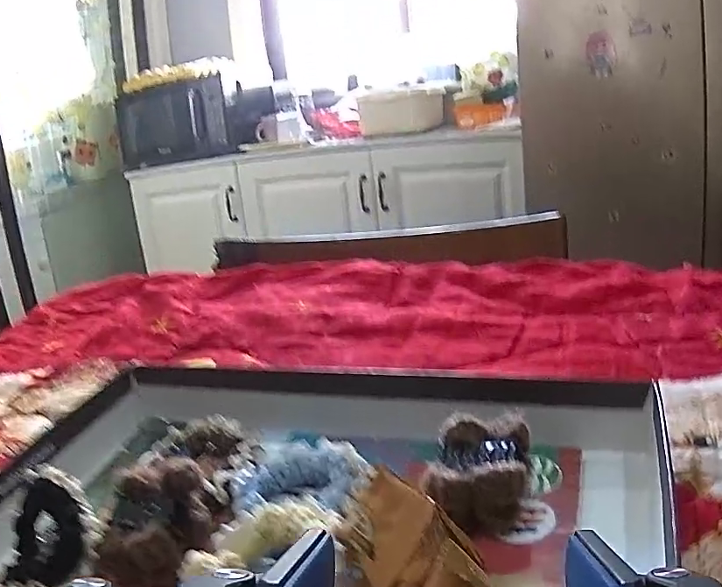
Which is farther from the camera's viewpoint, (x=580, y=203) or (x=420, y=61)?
(x=420, y=61)

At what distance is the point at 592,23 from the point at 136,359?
3.698 feet

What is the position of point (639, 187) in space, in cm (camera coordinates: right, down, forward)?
(57.6, -23.8, 128.0)

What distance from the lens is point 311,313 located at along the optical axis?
0.536 m

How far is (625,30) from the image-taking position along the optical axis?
1.191m

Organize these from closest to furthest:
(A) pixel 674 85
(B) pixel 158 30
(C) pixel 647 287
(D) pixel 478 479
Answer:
(D) pixel 478 479 < (C) pixel 647 287 < (A) pixel 674 85 < (B) pixel 158 30

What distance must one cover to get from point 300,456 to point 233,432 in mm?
47

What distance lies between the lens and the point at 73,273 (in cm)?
212.5

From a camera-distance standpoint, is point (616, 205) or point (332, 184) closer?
point (616, 205)

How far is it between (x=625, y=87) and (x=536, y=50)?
7.79 inches

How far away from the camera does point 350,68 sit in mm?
2258

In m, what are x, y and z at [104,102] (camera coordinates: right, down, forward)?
(-0.955, -0.718, 2.218)

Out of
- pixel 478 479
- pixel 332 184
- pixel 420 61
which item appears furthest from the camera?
pixel 420 61

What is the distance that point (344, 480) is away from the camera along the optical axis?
28.2 cm

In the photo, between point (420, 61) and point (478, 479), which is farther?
point (420, 61)

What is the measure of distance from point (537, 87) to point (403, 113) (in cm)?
64.6

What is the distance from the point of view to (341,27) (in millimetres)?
2234

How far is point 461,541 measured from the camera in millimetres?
236

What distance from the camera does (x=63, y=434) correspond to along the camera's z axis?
1.137 ft

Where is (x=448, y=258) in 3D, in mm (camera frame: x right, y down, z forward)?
(104, -43, 777)

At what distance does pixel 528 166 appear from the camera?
135.2cm

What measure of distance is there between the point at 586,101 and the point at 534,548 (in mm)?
1210

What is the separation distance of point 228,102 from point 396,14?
659 mm
